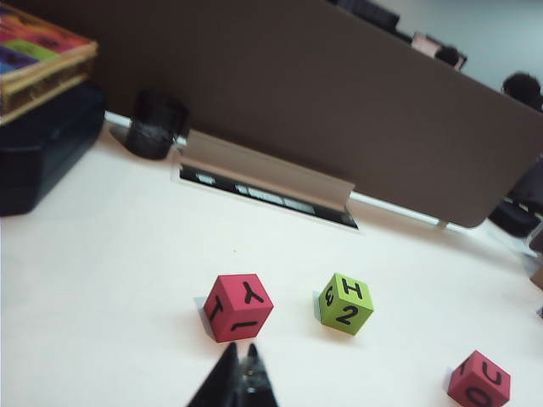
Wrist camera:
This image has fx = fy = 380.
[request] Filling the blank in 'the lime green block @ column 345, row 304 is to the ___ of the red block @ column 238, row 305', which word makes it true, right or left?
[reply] Right
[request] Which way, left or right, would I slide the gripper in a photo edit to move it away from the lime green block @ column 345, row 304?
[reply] Left
